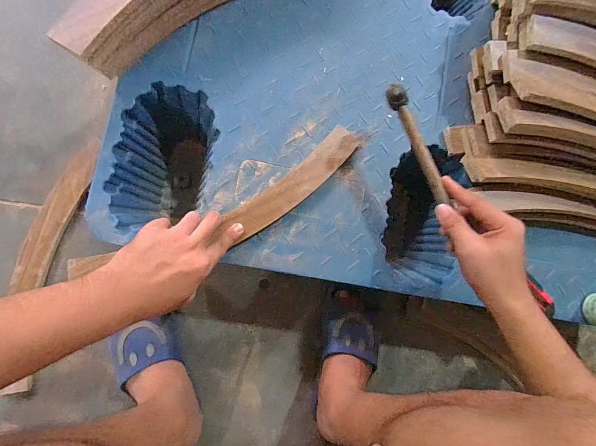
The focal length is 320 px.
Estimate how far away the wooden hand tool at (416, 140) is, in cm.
41.0
